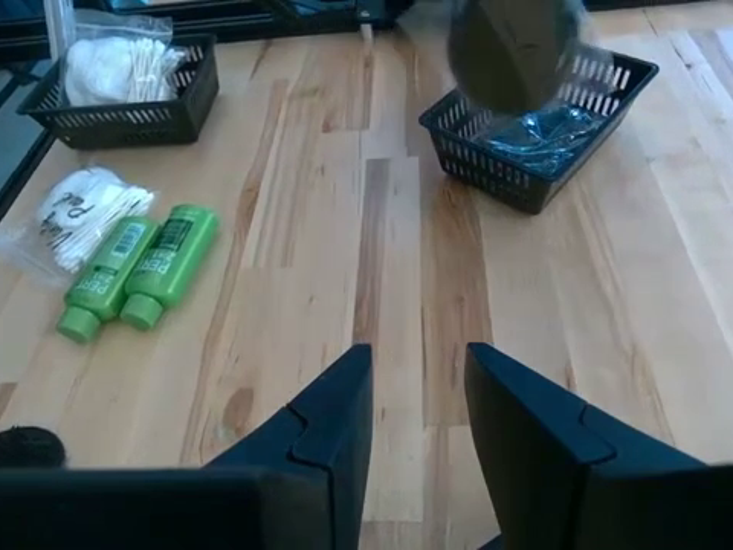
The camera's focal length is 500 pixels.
Question: Where along the depth axis is the surface at [481, 278], counting from the camera (cm)? Roughly is fine. Number only.
Answer: 33

Question: Straight-line distance, the surface at [460, 339] to the surface at [481, 278] (cm)? Roughly is fine. Number only.
Answer: 5

Question: Let me know the depth of the surface at [533, 307]. [cm] Roughly is fine. Number only.
Answer: 31

Question: Judge whether the surface at [683, 86] lies more than 20 centimetres away from the camera.
Answer: yep

